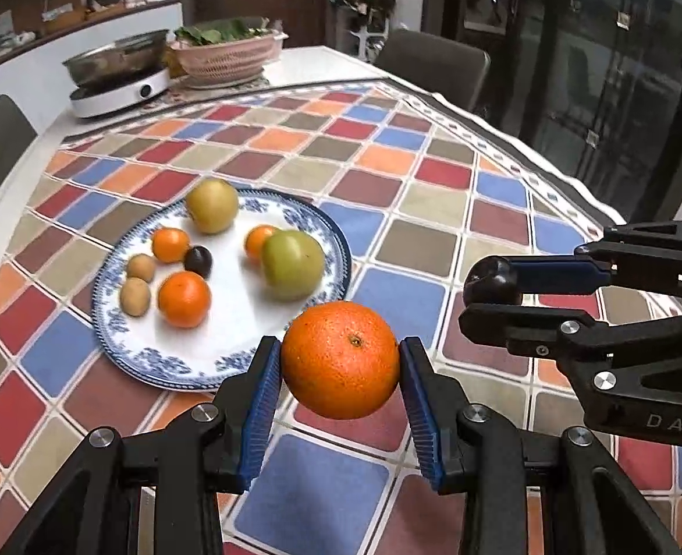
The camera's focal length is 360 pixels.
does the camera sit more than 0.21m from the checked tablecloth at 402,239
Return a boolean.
true
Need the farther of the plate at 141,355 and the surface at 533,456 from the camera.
the plate at 141,355
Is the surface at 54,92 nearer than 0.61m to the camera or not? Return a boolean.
false
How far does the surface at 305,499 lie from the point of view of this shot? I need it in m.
roughly 0.170m
